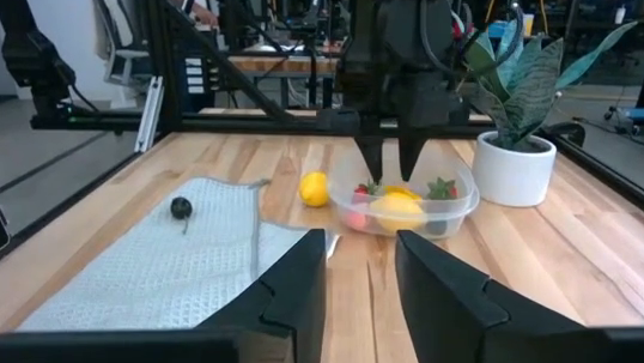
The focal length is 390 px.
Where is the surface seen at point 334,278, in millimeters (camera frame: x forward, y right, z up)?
(359, 12, -89)

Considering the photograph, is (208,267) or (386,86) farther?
(386,86)

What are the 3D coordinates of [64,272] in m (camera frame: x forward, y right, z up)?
(0.367, -0.240, -0.085)

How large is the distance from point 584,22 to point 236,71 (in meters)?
4.591

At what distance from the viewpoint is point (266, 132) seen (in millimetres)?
755

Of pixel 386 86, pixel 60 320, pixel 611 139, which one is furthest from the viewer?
pixel 611 139

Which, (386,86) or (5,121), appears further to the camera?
(5,121)

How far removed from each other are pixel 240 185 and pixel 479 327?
0.495m

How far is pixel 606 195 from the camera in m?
0.519

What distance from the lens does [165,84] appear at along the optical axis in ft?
2.384

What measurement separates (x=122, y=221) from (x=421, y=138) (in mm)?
362

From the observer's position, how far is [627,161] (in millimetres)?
2856

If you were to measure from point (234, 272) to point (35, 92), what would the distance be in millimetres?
685

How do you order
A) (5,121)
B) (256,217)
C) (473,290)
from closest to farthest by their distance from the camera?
(473,290)
(256,217)
(5,121)

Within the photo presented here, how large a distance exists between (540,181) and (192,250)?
1.367ft

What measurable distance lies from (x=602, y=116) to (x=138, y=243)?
482.7 cm

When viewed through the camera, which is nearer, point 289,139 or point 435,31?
point 435,31

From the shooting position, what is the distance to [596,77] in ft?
14.531

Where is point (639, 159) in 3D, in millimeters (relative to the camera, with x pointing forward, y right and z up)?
(2880, 2434, 164)

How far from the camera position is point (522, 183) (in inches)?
18.70

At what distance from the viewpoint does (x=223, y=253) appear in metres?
0.386

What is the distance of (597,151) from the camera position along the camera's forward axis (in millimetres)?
3053

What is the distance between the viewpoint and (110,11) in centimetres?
333.0
